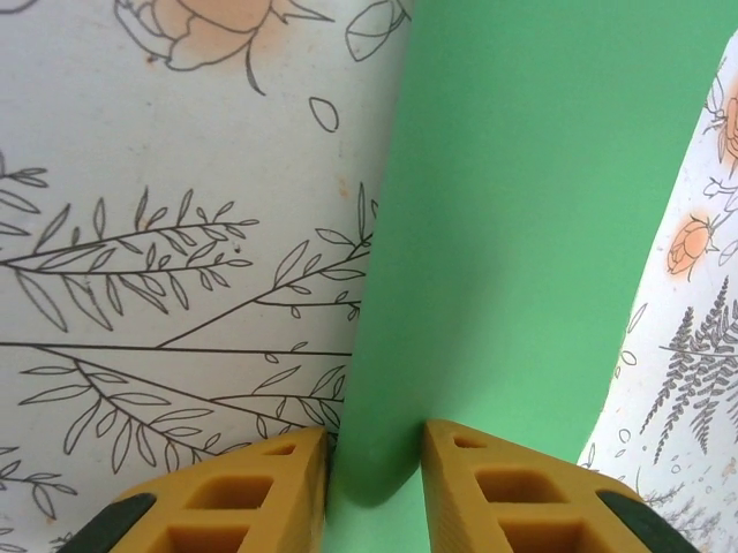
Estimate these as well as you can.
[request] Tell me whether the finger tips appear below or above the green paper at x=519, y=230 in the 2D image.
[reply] The finger tips appear below the green paper at x=519, y=230 in the 2D image.
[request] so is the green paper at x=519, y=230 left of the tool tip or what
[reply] no
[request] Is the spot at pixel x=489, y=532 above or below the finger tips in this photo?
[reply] In the photo, the spot at pixel x=489, y=532 is below the finger tips.
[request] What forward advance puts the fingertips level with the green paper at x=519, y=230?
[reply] Around 0.6 inches to go.
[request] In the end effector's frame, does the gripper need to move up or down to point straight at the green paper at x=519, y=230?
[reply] It's up.
